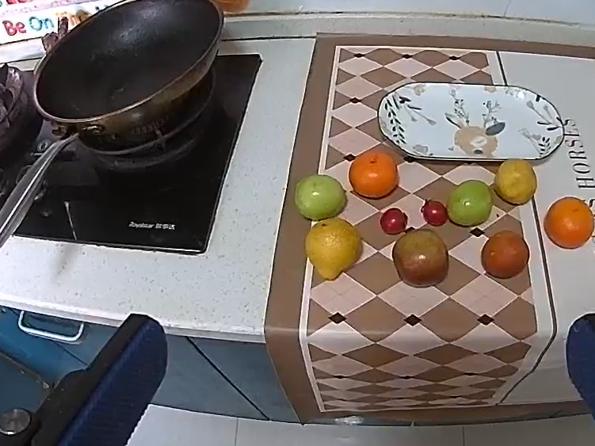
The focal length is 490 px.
If a person described the yellow pear as being to the left of the black wok here, did they make an error?
yes
To place a cup beside the lemon on the side away from the black wok, should it go right or left of the lemon in the image?
right
If you stood in front of the camera, facing it, which way, right or left, would you turn your head to look straight at the reddish apple?
left
Should someone behind the camera, looking the same way, grab the reddish apple with their left or right hand to avoid reaching across their body?
right
If a visual-servo error is the yellow pear's pixel position minus the lemon's, does the x part of that error point right or left?
left
If a curtain were drawn across the photo starting from the left edge, would the checked cloth seen at x=410, y=350 be hidden before the centre is?
no
